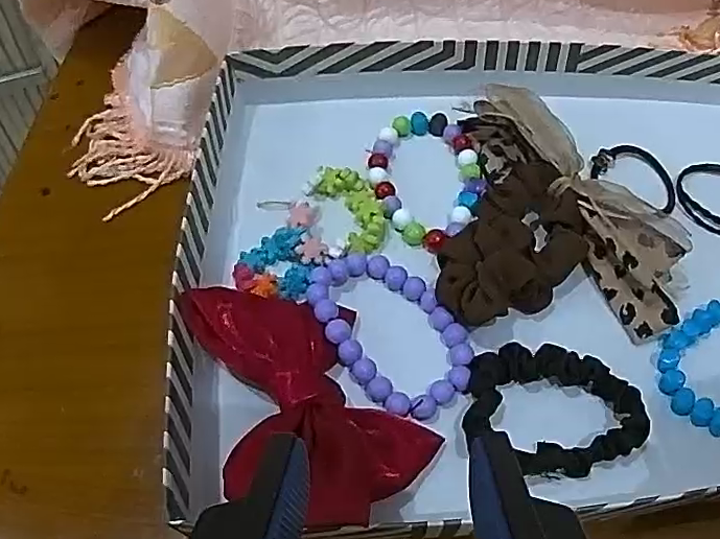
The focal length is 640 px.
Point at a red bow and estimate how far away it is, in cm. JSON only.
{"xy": [365, 454], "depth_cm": 20.9}
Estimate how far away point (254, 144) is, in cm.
31.5
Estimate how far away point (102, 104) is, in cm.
35.0
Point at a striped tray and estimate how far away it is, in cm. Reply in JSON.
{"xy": [288, 111], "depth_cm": 32.7}
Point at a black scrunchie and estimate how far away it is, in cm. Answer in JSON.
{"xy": [556, 366], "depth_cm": 23.9}
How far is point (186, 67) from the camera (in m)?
0.301
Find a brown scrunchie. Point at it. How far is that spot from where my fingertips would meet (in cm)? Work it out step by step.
Where the fingertips would meet: at (391, 453), depth ≈ 13.1 cm
Brown scrunchie: at (492, 271), depth ≈ 25.0 cm
Ahead = object depth - fingertip depth = 25.0 - 13.1 = 11.9 cm
Right of the fingertips ≈ 4.0 cm
Down from the fingertips ≈ -4.1 cm
Distance = √(ahead² + right² + down²) = √(11.9² + 4.0² + (-4.1)²) = 13.2 cm
